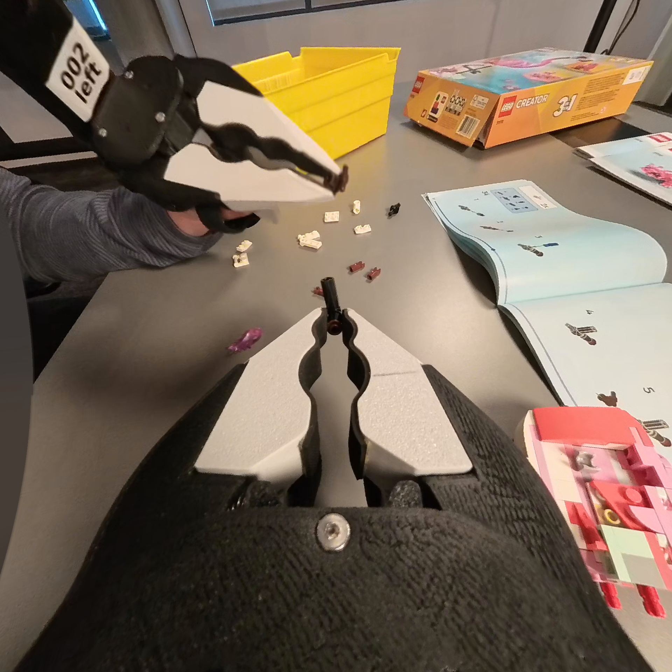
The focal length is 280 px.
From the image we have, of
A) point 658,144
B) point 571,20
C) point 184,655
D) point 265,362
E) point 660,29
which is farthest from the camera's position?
point 571,20

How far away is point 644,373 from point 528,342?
6.4 centimetres

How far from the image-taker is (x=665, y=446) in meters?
0.147

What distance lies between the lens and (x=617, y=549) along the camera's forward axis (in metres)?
0.101

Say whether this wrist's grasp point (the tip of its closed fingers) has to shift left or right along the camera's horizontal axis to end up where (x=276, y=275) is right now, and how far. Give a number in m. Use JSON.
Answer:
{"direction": "left", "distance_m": 0.057}

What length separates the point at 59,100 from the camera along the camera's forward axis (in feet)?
0.511

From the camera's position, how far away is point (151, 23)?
186.3 centimetres

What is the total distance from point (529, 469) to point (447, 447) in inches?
0.70

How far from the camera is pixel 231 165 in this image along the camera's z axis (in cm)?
16.0

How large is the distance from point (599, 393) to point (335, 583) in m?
0.199

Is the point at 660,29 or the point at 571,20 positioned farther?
the point at 571,20

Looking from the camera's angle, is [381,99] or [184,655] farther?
[381,99]

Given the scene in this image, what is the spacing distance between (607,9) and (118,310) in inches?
43.02

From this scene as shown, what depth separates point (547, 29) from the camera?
7.283 ft

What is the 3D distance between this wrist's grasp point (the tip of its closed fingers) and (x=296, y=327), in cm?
4.1

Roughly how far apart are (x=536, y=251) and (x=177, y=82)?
270 millimetres

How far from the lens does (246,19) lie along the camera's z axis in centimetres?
204.5

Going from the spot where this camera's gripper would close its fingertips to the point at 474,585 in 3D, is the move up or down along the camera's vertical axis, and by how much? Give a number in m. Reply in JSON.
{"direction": "down", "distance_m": 0.052}

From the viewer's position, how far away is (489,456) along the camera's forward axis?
6.7cm

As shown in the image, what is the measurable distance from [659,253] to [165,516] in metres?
0.335

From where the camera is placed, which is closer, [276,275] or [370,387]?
[370,387]

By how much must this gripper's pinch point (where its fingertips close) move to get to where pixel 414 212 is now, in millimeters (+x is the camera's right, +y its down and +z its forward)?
(89, -125, 163)

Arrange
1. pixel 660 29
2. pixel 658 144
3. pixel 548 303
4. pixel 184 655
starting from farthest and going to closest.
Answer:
pixel 660 29 > pixel 658 144 > pixel 548 303 > pixel 184 655

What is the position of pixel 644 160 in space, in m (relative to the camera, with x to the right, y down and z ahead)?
(0.363, -0.207, 0.332)

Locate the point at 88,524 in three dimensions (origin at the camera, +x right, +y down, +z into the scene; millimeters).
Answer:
(-132, 100, 150)

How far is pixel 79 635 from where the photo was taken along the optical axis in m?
0.042

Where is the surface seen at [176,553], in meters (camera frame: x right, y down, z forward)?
(-0.027, 0.037, 0.047)
